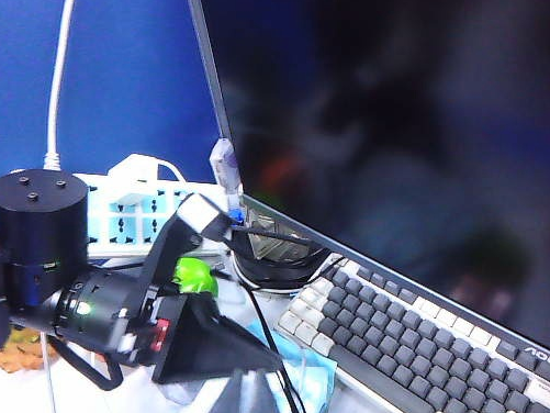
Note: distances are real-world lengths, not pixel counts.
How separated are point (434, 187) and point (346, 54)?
10.6 centimetres

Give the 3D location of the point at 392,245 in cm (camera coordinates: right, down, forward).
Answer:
(9.5, 3.2, 40.3)

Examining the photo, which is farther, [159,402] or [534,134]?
[159,402]

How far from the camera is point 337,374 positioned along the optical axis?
53.6 centimetres

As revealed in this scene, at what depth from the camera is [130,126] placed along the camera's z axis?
672mm

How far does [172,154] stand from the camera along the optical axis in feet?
2.438

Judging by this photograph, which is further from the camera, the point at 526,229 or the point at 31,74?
the point at 31,74

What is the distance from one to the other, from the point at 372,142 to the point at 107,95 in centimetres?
40.8

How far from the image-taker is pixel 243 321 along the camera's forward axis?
63.9 cm

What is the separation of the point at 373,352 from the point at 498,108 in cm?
33.9

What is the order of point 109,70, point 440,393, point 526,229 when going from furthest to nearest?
point 109,70, point 440,393, point 526,229

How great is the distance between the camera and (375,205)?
387 millimetres

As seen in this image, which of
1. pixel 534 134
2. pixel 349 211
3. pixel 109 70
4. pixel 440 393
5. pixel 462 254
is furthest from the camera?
pixel 109 70

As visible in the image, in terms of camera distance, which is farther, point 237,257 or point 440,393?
point 237,257

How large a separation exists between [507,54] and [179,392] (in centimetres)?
48.6

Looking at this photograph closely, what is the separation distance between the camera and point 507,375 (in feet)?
1.600

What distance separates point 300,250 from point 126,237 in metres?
0.215

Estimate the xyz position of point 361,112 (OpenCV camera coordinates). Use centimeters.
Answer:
(5.9, -6.4, 33.6)

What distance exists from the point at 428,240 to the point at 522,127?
0.125m

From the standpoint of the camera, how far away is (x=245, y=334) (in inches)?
14.18

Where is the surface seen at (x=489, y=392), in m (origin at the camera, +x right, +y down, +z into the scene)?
(0.205, 0.178, 0.482)

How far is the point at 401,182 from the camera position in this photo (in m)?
0.351

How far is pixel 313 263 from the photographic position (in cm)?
63.3
